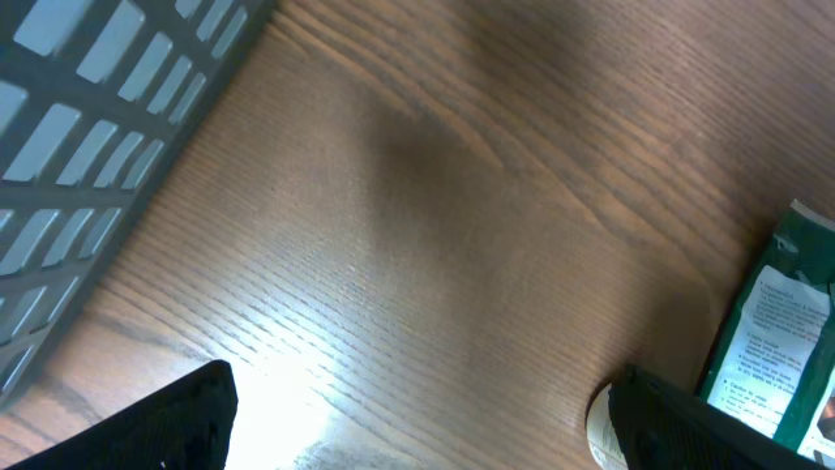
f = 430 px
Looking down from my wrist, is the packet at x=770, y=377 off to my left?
No
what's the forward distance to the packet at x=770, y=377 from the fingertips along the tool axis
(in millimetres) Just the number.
128
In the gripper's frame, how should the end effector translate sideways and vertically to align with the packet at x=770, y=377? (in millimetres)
222 right / 126 down
